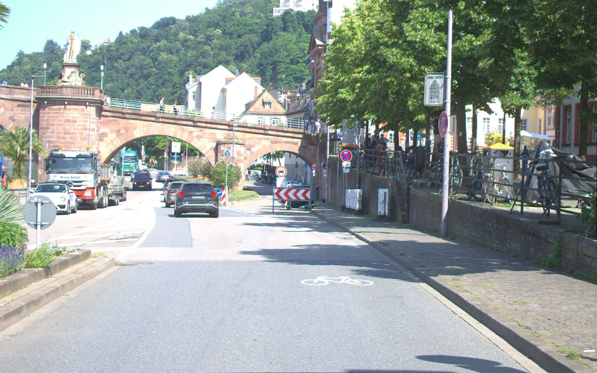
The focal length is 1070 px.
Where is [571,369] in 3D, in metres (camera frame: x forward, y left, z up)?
(7.85, -2.03, -1.37)

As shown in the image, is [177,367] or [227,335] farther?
[227,335]

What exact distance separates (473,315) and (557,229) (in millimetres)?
5564

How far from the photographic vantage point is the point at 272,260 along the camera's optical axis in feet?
63.2

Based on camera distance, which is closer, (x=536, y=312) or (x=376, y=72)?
(x=536, y=312)

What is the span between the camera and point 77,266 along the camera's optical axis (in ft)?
50.5

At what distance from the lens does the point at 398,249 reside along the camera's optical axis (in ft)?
69.0

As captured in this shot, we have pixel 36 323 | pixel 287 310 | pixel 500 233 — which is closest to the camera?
pixel 36 323

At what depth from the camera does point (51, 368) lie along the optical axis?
27.1 feet

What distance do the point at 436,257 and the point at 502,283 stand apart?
4692mm

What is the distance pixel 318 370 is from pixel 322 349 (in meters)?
0.96

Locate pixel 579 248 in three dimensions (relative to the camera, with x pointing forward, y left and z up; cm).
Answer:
(1524, -405, -94)

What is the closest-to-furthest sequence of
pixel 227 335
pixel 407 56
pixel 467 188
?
pixel 227 335, pixel 467 188, pixel 407 56

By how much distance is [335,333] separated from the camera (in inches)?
398

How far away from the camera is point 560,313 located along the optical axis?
10.8m

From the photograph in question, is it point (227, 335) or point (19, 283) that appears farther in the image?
point (19, 283)

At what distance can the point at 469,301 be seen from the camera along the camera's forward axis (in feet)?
40.5

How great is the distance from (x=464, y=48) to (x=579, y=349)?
19.4 meters

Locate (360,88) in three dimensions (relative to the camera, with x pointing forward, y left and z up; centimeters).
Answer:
(4518, -272, 396)

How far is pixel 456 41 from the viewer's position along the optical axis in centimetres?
2733

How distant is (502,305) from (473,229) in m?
11.9

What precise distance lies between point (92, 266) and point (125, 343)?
6.79 metres

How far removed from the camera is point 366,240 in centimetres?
2642
